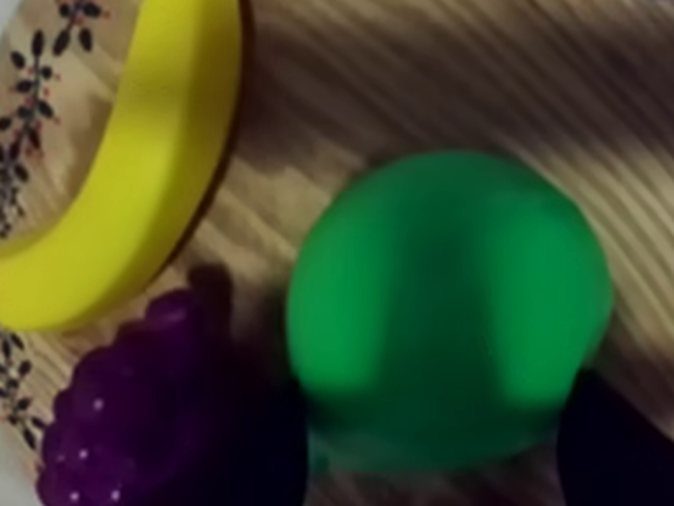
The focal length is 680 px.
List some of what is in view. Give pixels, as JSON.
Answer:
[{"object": "pear", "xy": [445, 323]}]

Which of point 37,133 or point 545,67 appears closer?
point 545,67

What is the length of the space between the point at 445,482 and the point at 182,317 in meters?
0.101

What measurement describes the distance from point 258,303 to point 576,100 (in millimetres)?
117

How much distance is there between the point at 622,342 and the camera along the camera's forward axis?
185 mm

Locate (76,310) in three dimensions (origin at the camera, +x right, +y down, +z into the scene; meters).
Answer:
(-0.081, 0.018, 0.198)

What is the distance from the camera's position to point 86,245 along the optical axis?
0.626 feet

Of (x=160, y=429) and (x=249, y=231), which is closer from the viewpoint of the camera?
(x=160, y=429)

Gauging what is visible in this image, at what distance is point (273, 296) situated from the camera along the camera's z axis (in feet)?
0.713

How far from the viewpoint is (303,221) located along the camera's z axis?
20.9 cm

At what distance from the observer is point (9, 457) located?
0.282 meters

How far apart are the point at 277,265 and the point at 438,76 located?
7.7 cm

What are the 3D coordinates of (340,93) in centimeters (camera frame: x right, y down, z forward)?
(0.1, -4.6, 19.5)

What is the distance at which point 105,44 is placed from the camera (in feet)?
0.680

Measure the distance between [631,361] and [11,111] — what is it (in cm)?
22.5

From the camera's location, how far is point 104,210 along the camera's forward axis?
186 millimetres

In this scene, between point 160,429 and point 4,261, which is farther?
point 4,261

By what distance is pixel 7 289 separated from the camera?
207 mm
